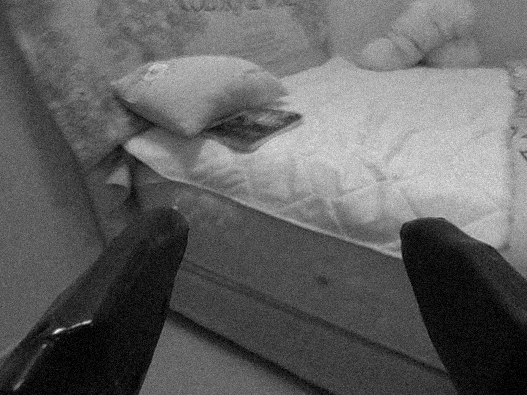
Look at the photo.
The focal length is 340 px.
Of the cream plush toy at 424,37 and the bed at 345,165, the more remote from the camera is the cream plush toy.
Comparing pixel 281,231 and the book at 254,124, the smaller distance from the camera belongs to pixel 281,231.
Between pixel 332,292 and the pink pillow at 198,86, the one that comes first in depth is pixel 332,292.
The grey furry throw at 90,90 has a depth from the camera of 78.7 centimeters.
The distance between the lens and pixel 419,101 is 93.0 centimeters.
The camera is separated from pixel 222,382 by 88.1 centimeters.
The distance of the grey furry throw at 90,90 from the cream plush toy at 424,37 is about 124.2 centimeters.
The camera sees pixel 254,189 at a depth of 66.0 centimeters.
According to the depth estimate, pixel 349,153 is 65.9 centimeters from the camera.
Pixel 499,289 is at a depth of 6.4 centimeters.
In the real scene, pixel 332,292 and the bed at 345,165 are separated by 23.8 centimeters, point to point.
